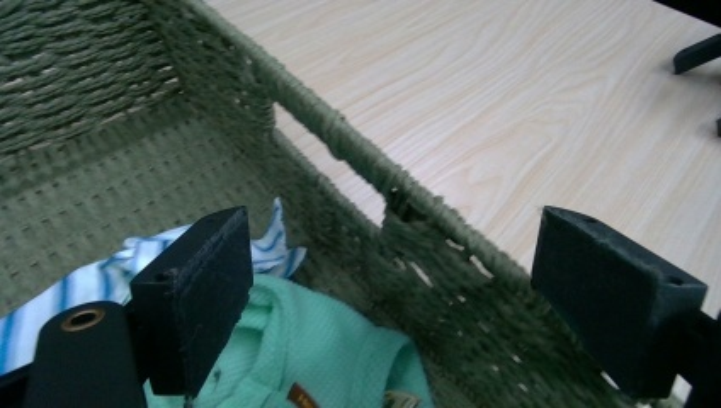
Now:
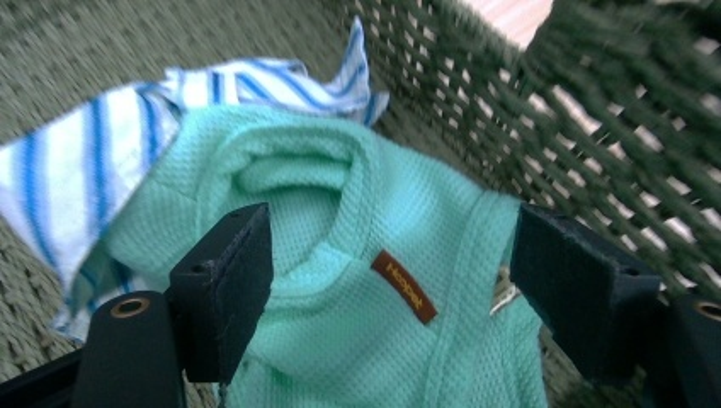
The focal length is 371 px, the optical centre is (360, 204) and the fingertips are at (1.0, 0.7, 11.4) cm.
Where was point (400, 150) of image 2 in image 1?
[312, 294]
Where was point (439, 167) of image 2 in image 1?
[342, 308]
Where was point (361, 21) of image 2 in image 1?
[280, 199]
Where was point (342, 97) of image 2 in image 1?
[267, 253]
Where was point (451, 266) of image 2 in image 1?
[349, 393]
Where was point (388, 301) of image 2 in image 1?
out of view
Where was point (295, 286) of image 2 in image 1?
out of view
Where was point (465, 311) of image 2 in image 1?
out of view
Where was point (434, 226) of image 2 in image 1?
[337, 359]
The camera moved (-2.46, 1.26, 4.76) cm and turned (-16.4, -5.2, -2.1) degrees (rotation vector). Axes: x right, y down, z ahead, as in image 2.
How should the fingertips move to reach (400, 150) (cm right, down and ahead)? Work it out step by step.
In image 1: (312, 294)
Lens distortion: small
Corrected for the turn = (312, 294) rotated by (16.4, 5.2, 2.1) degrees = (346, 185)
Disparity in x = 346 - 400 = -54 px
Pixels from centre = 346 - 360 = -14 px
Depth = (focal length * move right - pixels from centre * move ahead) / disparity = (371 * (-2.46) - (-14) * 4.76) / (-54) = (-912.66 - (-66.64)) / (-54) = -846.02 / (-54) = 15.7 cm
Right of the camera = (x - centre x) * depth / focal length = (400 - 360) * 15.7 / 371 = 1.7 cm
Down from the camera = (y - centre y) * depth / focal length = (150 - 204) * 15.7 / 371 = -2.3 cm
Offset = (right, down, depth) - fingertips = (1.7, -2.3, 15.7) - (1.0, 0.7, 11.4) = (0.7, -3.0, 4.3) cm
Between the fingers? no
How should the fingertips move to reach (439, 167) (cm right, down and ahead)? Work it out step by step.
In image 1: (342, 308)
Lens distortion: small
Corrected for the turn = (342, 308) rotated by (16.4, 5.2, 2.1) degrees = (374, 199)
Disparity in x = 374 - 439 = -65 px
Pixels from centre = 374 - 360 = 14 px
Depth = (focal length * move right - pixels from centre * move ahead) / disparity = (371 * (-2.46) - 14 * 4.76) / (-65) = (-912.66 - 66.64) / (-65) = -979.3 / (-65) = 15.1 cm
Right of the camera = (x - centre x) * depth / focal length = (439 - 360) * 15.1 / 371 = 3.2 cm
Down from the camera = (y - centre y) * depth / focal length = (167 - 204) * 15.1 / 371 = -1.5 cm
Offset = (right, down, depth) - fingertips = (3.2, -1.5, 15.1) - (1.0, 0.7, 11.4) = (2.2, -2.2, 3.7) cm
Between the fingers? no
